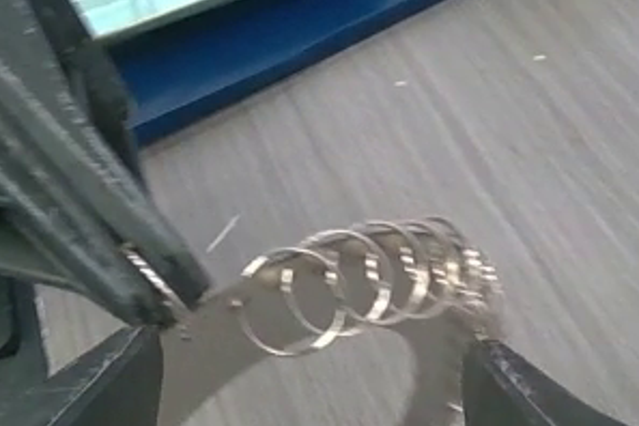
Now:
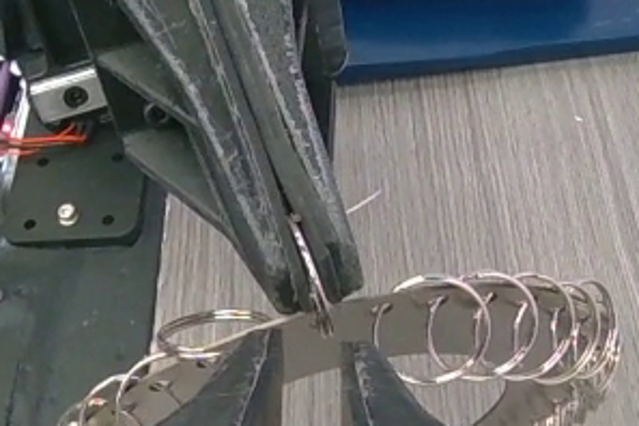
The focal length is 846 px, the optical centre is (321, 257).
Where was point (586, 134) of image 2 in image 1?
[412, 94]
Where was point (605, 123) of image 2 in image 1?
[427, 78]
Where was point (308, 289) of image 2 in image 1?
moved
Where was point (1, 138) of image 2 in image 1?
out of view
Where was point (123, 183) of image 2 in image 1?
out of view
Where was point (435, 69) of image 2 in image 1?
[254, 86]
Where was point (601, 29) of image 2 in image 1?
out of view
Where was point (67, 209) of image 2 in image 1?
out of view
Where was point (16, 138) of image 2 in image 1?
out of view
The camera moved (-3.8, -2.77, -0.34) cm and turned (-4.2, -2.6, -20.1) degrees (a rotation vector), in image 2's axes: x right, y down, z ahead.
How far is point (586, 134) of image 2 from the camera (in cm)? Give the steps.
Match in image 1: (412, 94)
Lens distortion: small
With the camera's turn undone = (412, 94) rotated by (4.2, 2.6, 20.1) degrees = (515, 78)
Parallax in x = 515 - 586 = -71 px
Pixels from centre = 515 - 321 = 194 px
Depth = (focal length * move right - pixels from centre * move ahead) / parallax = (846 * (-3.8) - 194 * (-0.34)) / (-71) = (-3214.8 - (-65.96)) / (-71) = -3148.84 / (-71) = 44.3 cm
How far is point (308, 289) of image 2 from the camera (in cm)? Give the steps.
Match in image 1: it moved, so can't triangulate
Depth ≈ 15.2 cm
